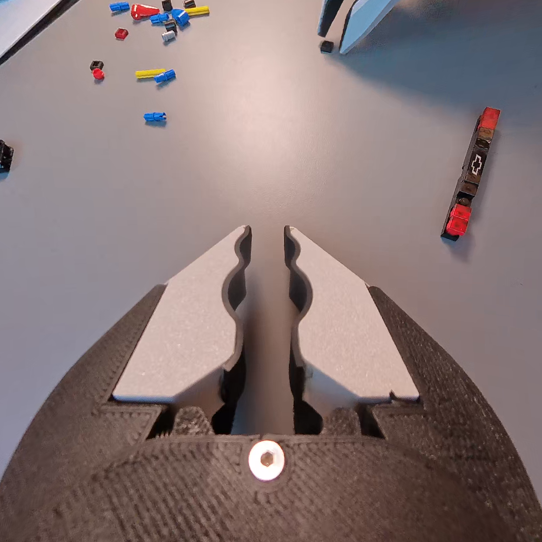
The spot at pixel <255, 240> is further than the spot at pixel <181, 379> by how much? 0.101 m
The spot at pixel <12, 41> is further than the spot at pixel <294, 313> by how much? 0.086 m
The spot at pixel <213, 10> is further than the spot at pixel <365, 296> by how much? 0.146 m
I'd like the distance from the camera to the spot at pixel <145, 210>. 0.181 m
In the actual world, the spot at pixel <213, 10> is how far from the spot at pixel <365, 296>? 0.280 m
